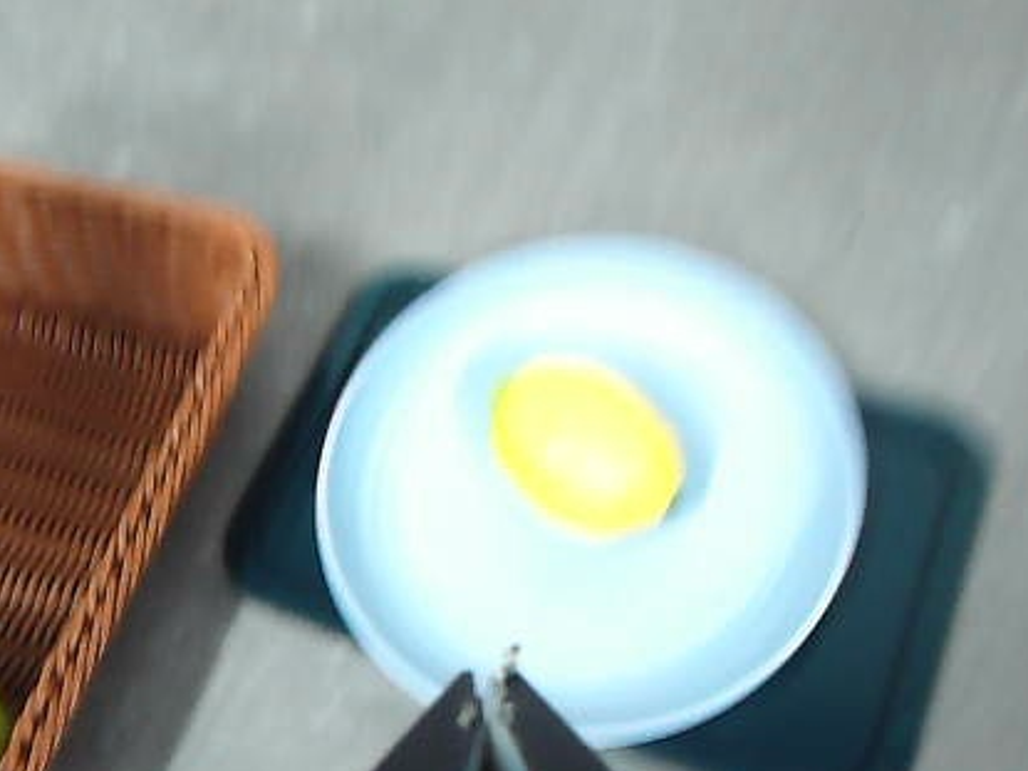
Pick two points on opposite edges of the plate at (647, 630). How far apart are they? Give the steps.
Real span ≈ 19.4 cm
Opposite edges: (334, 417), (849, 549)
Span in pixels = sqrt((849 - 334)^2 + (549 - 417)^2) = 532 px
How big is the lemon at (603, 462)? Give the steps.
Real span ≈ 7.3 cm
Opposite edges: (514, 373), (661, 520)
Span in pixels = sqrt((661 - 514)^2 + (520 - 373)^2) = 208 px
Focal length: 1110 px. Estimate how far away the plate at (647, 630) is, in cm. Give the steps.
Distance from the camera = focal length * real span / span in pixels = 1110 * 19.4 / 532 = 40.5 cm
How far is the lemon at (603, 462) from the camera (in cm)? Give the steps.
Distance from the camera = focal length * real span / span in pixels = 1110 * 7.3 / 208 = 39.0 cm
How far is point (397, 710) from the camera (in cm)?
41.0
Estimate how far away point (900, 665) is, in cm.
39.0
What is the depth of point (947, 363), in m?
0.448
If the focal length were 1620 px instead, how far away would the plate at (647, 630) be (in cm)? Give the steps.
Distance from the camera = focal length * real span / span in pixels = 1620 * 19.4 / 532 = 59.1 cm
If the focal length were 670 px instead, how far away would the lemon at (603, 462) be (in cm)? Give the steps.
Distance from the camera = focal length * real span / span in pixels = 670 * 7.3 / 208 = 23.5 cm
